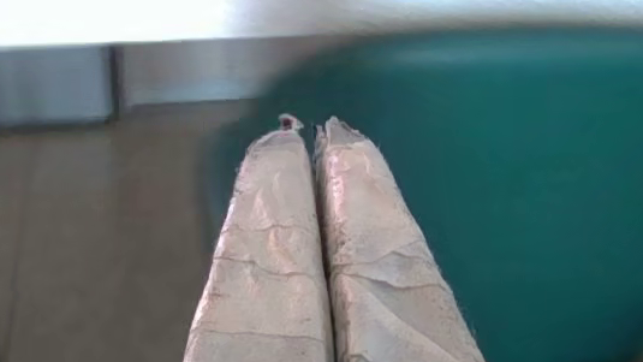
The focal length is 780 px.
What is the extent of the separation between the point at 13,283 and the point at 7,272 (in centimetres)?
4.7

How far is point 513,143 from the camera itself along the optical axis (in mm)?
489

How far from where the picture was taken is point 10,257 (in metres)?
1.719

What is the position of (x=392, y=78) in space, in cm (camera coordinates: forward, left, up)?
(45.2, -4.0, 5.8)

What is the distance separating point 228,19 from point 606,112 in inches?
9.42

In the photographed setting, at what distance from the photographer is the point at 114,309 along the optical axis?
5.217 feet

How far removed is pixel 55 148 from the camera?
2.207 meters

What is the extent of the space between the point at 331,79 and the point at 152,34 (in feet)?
0.418

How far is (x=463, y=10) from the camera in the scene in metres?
0.550

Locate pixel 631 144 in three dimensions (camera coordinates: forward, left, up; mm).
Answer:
(508, -192, 23)

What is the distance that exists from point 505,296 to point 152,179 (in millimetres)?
1603

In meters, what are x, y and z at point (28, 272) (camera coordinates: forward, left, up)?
(1.678, 0.648, -0.201)

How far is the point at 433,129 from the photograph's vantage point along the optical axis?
18.70 inches

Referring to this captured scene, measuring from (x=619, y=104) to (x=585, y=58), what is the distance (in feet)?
0.143

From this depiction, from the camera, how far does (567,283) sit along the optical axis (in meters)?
0.580

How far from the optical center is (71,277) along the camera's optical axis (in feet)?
5.484

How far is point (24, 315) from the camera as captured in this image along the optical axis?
1.545 metres
